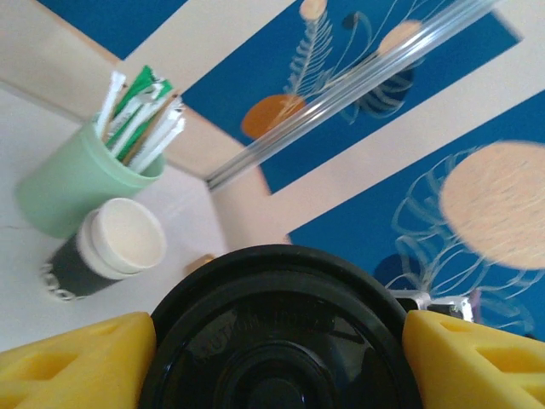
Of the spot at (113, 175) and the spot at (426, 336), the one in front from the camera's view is the spot at (426, 336).
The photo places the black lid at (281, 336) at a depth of 90 millimeters.
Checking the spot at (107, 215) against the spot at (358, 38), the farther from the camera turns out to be the spot at (358, 38).
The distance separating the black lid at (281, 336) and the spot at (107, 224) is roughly 310 millimeters.
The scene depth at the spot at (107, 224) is 346 millimeters.
